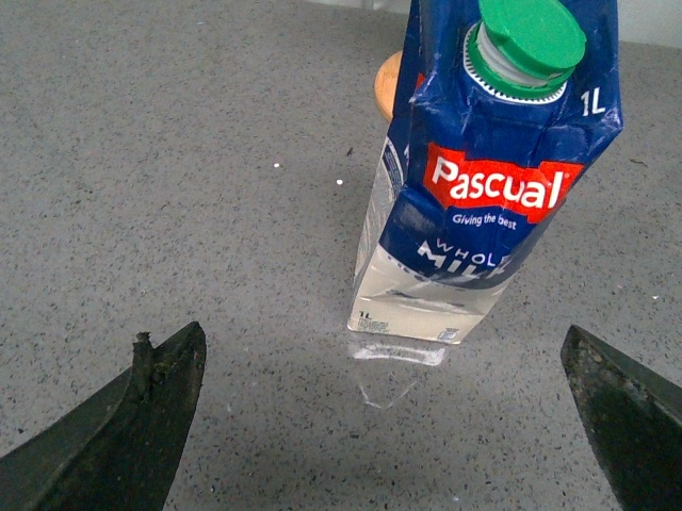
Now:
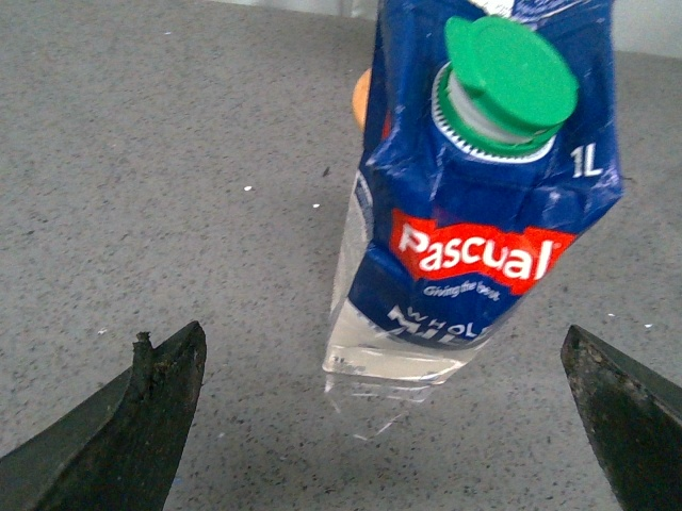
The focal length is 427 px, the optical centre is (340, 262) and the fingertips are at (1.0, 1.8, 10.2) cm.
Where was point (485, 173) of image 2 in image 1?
[507, 113]
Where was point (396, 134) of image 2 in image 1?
[434, 76]
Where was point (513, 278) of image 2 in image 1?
[529, 207]
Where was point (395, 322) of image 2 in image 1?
[424, 257]
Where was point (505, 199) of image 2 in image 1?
[523, 137]
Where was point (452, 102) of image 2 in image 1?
[480, 53]
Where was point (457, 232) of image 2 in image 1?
[482, 167]
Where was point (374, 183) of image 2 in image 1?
[413, 121]
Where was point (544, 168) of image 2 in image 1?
[557, 110]
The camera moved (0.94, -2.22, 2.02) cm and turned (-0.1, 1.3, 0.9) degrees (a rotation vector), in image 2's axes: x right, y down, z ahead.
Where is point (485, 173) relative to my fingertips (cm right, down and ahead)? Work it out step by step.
In image 1: (507, 113)
Lens distortion: small
With the camera's turn undone = (507, 113) rotated by (0.1, -1.3, -0.9) degrees = (494, 111)
Disparity in y = 111 - 173 = -62 px
Pixels from centre = 111 - 262 = -151 px
Depth = (focal length * move down - pixels from centre * move ahead) / disparity = (427 * (-2.22) - (-151) * 2.02) / (-62) = (-947.94 - (-305.02)) / (-62) = -642.92 / (-62) = 10.4 cm
Right of the camera = (x - centre x) * depth / focal length = (485 - 340) * 10.4 / 427 = 3.5 cm
Down from the camera = (y - centre y) * depth / focal length = (173 - 262) * 10.4 / 427 = -2.2 cm
From the fingertips = (right, down, depth) - fingertips = (3.5, -2.2, 10.4) - (1.0, 1.8, 10.2) = (2.5, -4.0, 0.2) cm
Would the fingertips close on that exact spot? no
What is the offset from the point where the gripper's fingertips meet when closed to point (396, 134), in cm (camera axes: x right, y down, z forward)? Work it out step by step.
In image 1: (434, 76)
Lens distortion: small
With the camera's turn undone = (434, 76) rotated by (0.1, -1.3, -0.9) degrees = (421, 75)
Disparity in y = 75 - 134 = -59 px
Pixels from centre = 75 - 262 = -187 px
Depth = (focal length * move down - pixels from centre * move ahead) / disparity = (427 * (-2.22) - (-187) * 2.02) / (-59) = (-947.94 - (-377.74)) / (-59) = -570.2 / (-59) = 9.7 cm
Right of the camera = (x - centre x) * depth / focal length = (396 - 340) * 9.7 / 427 = 1.3 cm
Down from the camera = (y - centre y) * depth / focal length = (134 - 262) * 9.7 / 427 = -2.9 cm
From the fingertips = (right, down, depth) - fingertips = (1.3, -2.9, 9.7) - (1.0, 1.8, 10.2) = (0.3, -4.7, -0.5) cm
Would the fingertips close on that exact spot? no
